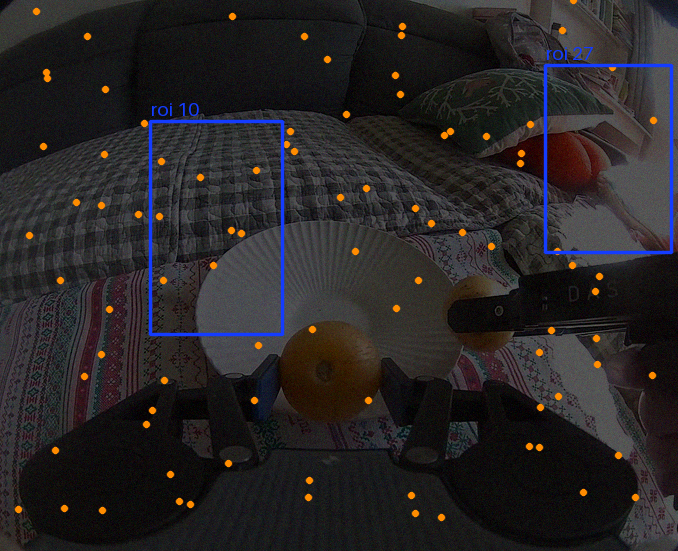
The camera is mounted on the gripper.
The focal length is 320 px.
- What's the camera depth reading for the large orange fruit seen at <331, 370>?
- Approximately 13.1 cm.
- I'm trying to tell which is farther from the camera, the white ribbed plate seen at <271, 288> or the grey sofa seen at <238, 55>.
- The grey sofa.
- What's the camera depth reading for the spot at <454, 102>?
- Approximately 48.3 cm.
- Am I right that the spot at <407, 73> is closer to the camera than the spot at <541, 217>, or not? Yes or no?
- No.
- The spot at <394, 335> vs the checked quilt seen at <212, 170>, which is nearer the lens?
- The spot at <394, 335>.
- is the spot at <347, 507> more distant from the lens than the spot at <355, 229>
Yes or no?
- No.
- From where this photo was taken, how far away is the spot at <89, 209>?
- Approximately 28.3 cm.
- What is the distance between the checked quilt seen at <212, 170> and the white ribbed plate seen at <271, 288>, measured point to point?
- Approximately 20.1 cm.
